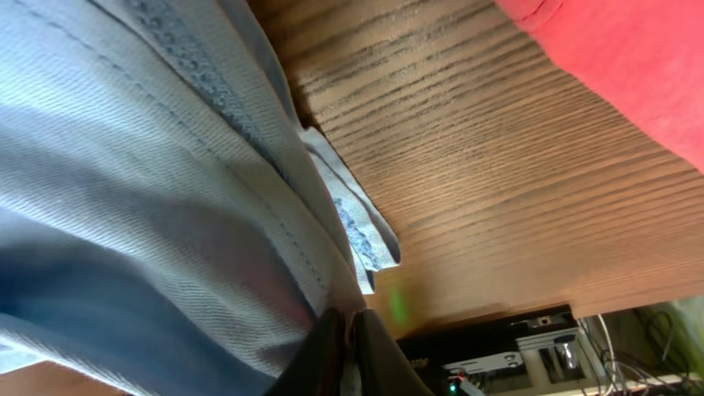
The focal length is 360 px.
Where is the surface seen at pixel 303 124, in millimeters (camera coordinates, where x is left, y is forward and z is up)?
(15, 118, 24)

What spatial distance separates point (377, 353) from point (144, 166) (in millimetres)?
83

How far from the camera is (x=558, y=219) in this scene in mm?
184

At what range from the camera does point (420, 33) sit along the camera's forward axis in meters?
0.096

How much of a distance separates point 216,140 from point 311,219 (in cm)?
3.6

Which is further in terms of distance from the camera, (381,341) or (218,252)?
(218,252)

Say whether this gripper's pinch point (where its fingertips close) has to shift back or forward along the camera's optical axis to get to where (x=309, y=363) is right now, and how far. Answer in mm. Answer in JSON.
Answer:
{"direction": "back", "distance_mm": 32}

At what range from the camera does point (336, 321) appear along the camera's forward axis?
83 millimetres

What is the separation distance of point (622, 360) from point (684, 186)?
3.491 feet

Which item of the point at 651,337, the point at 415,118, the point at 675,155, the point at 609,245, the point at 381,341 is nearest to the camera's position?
the point at 381,341

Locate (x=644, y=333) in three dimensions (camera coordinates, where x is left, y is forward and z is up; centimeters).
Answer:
(-80.5, 96.3, -37.4)

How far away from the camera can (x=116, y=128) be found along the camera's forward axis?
0.097 metres

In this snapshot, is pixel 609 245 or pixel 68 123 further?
pixel 609 245

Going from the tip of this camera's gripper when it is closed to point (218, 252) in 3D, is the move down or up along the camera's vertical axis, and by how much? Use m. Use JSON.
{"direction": "up", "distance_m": 0.017}

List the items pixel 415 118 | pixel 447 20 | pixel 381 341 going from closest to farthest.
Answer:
pixel 381 341, pixel 447 20, pixel 415 118

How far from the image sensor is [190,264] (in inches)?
4.33

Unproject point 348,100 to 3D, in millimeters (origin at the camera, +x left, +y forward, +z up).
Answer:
(0, 112, 30)

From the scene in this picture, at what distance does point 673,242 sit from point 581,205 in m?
0.100

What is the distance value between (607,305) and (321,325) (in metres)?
0.339

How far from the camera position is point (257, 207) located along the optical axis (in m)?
0.109

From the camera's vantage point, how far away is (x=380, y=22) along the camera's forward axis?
9.3 cm

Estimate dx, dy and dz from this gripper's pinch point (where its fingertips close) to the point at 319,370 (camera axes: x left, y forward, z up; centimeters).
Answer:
(0.5, -3.4, 0.5)

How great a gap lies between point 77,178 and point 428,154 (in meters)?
0.115

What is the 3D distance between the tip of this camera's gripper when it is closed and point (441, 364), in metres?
0.265

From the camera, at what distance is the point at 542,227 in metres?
0.189

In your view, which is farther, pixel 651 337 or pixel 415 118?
pixel 651 337

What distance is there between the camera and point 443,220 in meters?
0.174
